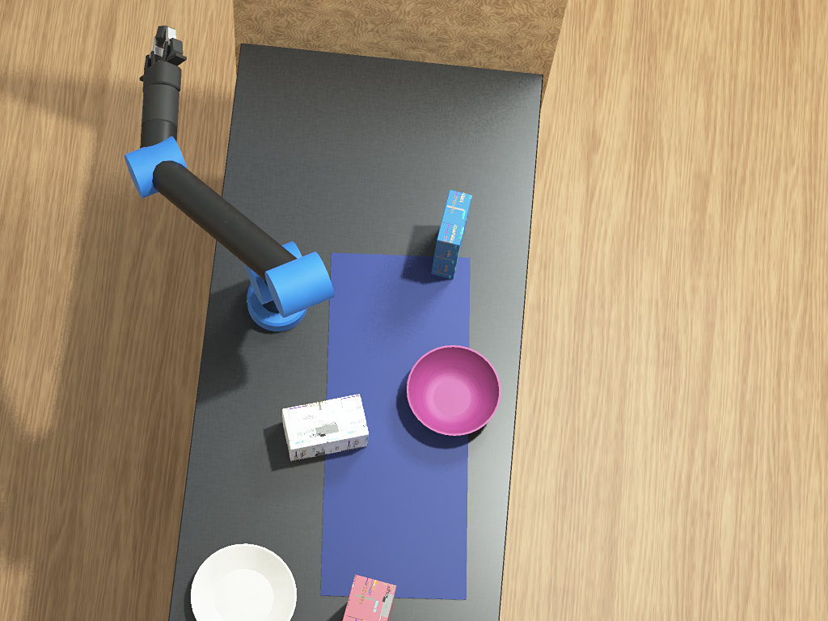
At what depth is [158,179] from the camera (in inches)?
152.20

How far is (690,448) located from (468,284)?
806 mm

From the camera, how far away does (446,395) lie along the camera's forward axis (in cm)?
395.6

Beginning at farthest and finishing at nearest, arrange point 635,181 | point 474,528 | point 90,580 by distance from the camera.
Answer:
point 635,181 → point 90,580 → point 474,528

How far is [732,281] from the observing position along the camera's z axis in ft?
15.569

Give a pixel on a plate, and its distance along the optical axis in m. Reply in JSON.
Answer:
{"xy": [243, 586], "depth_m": 3.839}

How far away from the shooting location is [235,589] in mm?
3837

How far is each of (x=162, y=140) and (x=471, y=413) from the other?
2.175 ft

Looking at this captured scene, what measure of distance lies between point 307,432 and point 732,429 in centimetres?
110.8

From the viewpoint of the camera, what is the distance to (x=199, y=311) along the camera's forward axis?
4670mm

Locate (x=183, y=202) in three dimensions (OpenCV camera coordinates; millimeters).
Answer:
(-362, -169, 3826)

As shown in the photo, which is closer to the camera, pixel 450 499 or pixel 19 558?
pixel 450 499

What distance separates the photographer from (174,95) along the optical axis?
155.52 inches

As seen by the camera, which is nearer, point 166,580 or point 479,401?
point 479,401

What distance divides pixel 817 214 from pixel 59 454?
1.544 m

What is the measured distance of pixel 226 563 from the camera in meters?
3.842

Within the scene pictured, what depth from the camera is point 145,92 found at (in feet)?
12.974

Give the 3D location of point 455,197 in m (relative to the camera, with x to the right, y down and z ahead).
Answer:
(0.067, -0.180, 3.901)

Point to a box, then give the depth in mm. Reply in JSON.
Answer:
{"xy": [325, 427], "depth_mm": 3860}
